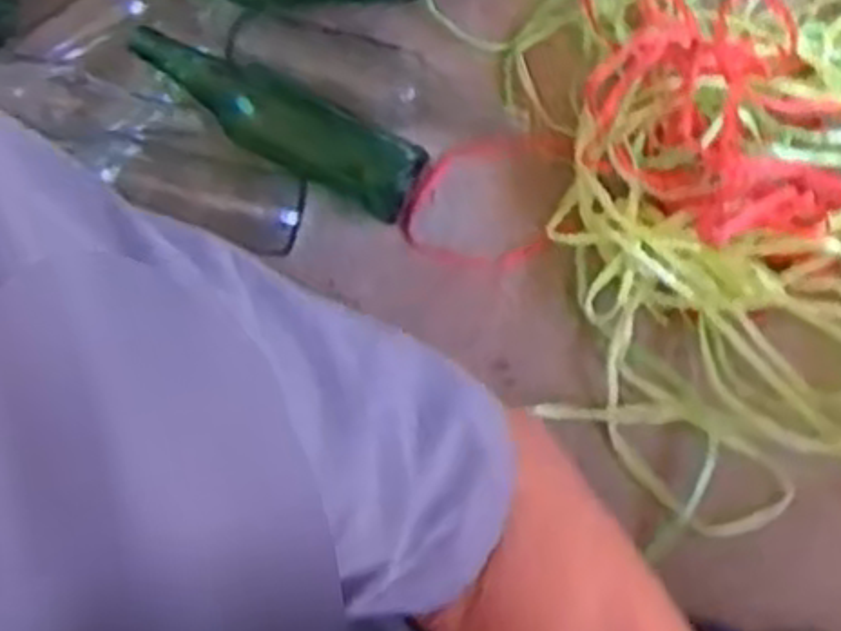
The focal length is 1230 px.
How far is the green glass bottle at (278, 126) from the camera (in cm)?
100.4
